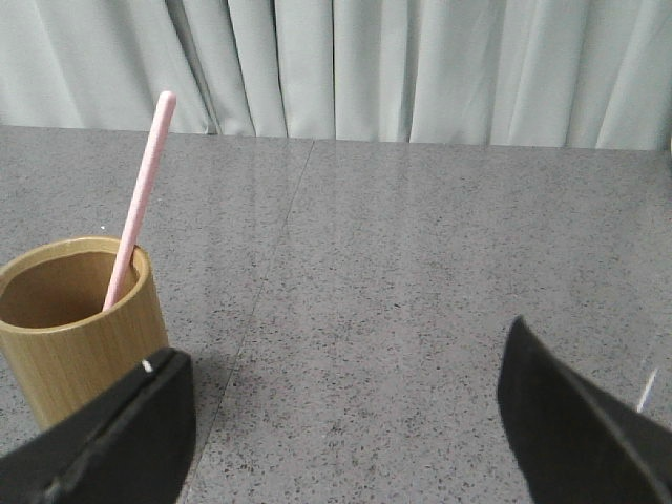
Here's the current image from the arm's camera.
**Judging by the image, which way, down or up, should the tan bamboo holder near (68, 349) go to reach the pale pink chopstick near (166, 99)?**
up

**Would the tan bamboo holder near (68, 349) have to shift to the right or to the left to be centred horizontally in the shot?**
right

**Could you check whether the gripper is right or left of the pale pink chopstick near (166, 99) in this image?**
right

